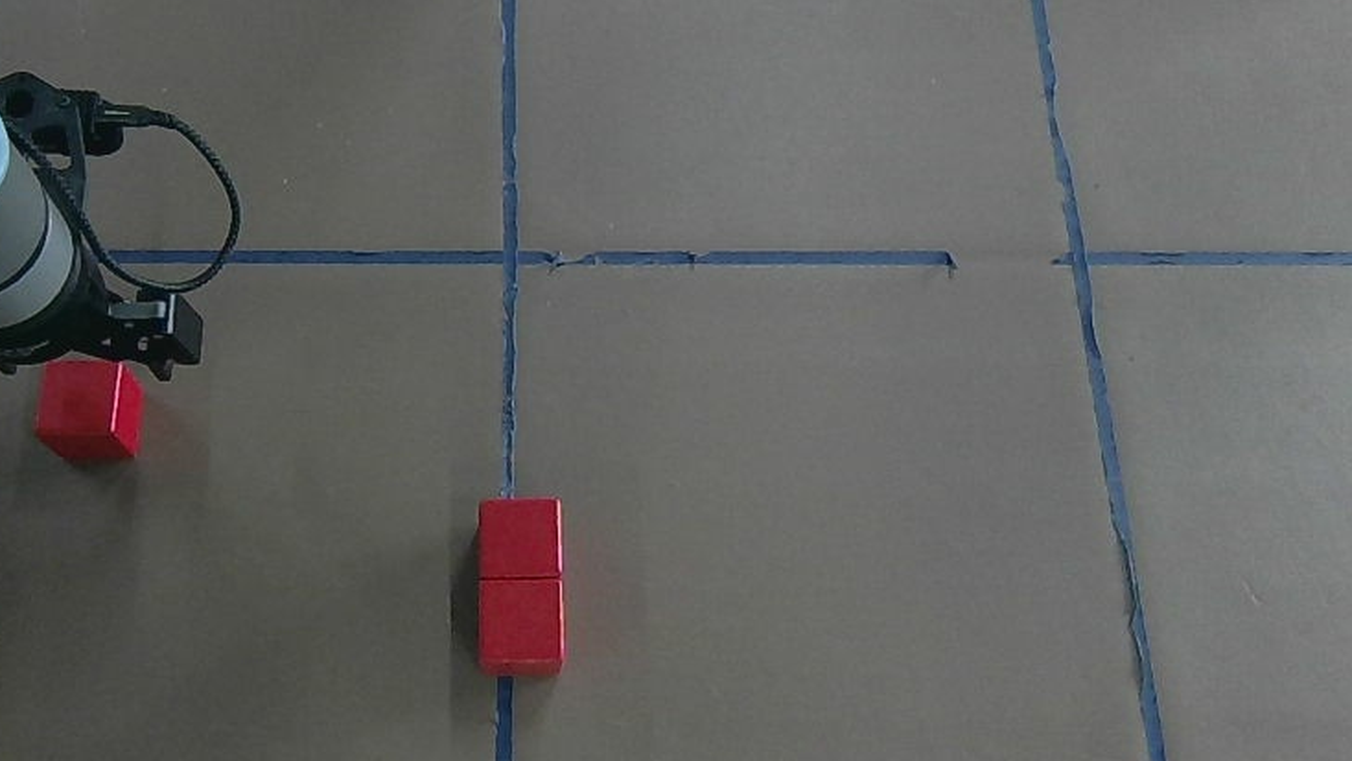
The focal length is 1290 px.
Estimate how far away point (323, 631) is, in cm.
80.2
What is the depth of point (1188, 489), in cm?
84.1
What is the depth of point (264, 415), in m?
0.86
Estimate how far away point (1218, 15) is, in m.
0.98
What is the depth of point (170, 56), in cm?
95.6
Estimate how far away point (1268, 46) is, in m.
0.97
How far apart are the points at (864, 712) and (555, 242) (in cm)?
37.3
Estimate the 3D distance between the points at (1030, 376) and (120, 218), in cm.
63.5
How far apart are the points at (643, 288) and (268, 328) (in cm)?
26.0
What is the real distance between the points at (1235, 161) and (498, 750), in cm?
67.2
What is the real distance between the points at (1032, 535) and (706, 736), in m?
0.25
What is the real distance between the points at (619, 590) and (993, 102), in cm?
46.0
